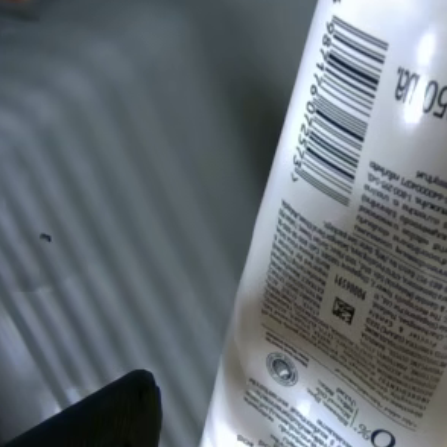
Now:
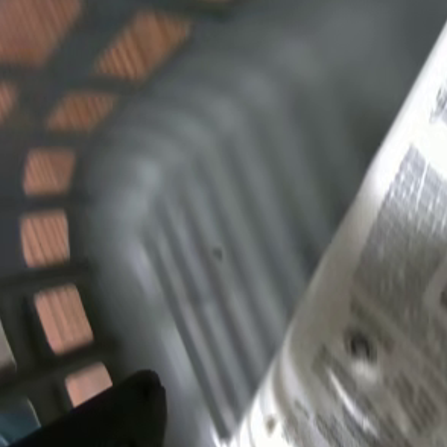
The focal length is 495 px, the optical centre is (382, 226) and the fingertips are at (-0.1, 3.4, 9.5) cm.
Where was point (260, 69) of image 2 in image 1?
[72, 63]
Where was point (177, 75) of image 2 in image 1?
out of view
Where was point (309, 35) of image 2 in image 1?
[115, 35]
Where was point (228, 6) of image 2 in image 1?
[34, 7]
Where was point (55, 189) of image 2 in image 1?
out of view
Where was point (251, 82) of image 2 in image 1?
[65, 75]
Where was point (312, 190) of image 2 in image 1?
[134, 175]
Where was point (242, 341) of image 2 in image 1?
[80, 321]
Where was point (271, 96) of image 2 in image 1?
[86, 89]
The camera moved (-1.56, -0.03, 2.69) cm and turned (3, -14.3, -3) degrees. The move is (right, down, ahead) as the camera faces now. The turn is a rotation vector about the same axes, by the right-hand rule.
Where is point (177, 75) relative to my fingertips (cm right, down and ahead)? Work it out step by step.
In image 1: out of view, so can't triangulate
Depth by eye ≈ 12.7 cm
Right of the camera = (x − centre x) × depth ÷ focal length = (177 − 382) × 12.7 ÷ 495 = -5.3 cm
Down from the camera = (y − centre y) × depth ÷ focal length = (75 − 226) × 12.7 ÷ 495 = -3.9 cm
From the fingertips = (right, down, depth) − fingertips = (-5.3, -3.9, 12.7) − (-0.1, 3.4, 9.5) = (-5.2, -7.3, 3.2) cm
Is that point where the fingertips would close? no
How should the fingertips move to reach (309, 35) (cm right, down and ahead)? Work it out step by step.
In image 1: (115, 35)
Lens distortion: small
Corrected for the turn = (115, 35) rotated by (-3, 14.3, 3) degrees = (270, 71)
Disparity in x = 270 − 309 = -39 px
Pixels from centre = 270 − 382 = -112 px
Depth = (focal length × move right − pixels from centre × move ahead) ÷ disparity = (495 × (-1.56) − (-112) × 2.69) ÷ (-39) = (-772.2 − (-301.28)) ÷ (-39) = -470.92 ÷ (-39) = 12.1 cm
Right of the camera = (x − centre x) × depth ÷ focal length = (309 − 382) × 12.1 ÷ 495 = -1.8 cm
Down from the camera = (y − centre y) × depth ÷ focal length = (35 − 226) × 12.1 ÷ 495 = -4.7 cm
From the fingertips = (right, down, depth) − fingertips = (-1.8, -4.7, 12.1) − (-0.1, 3.4, 9.5) = (-1.7, -8.1, 2.6) cm
Is that point where the fingertips would close? no
